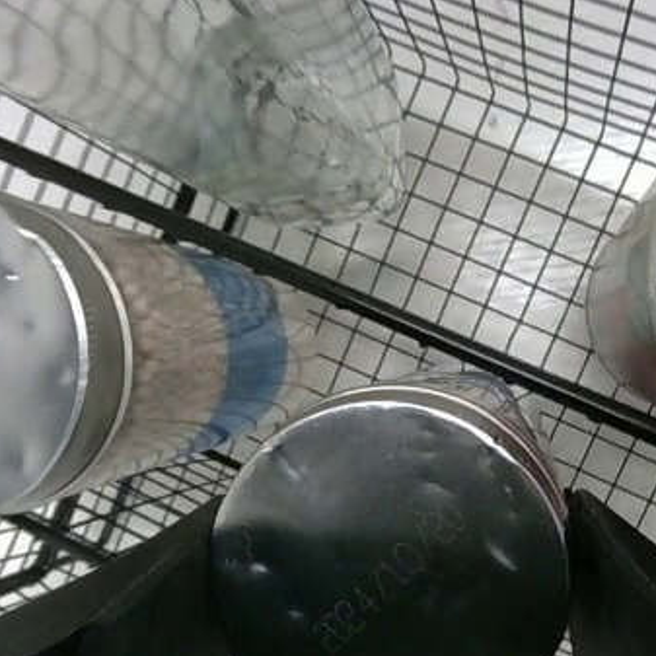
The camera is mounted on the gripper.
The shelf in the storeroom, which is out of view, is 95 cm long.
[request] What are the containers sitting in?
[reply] A black wire basket
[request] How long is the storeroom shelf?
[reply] The storeroom shelf is 95 cm long.
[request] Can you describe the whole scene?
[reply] A robot gripper is reaching into a black wire mesh basket with a dividing bar across it. Several containers are inside, including one with a shiny round metallic end between the gripper's fingers and another with a blue band on its left. A clear plastic-looking item is at the upper left, and part of another container shows at the right edge.
[request] How far back from the lens is the jar @ (x=390, y=596)?
[reply] 4.6 inches
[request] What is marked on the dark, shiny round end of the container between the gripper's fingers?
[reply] A printed date, 2024/10/20
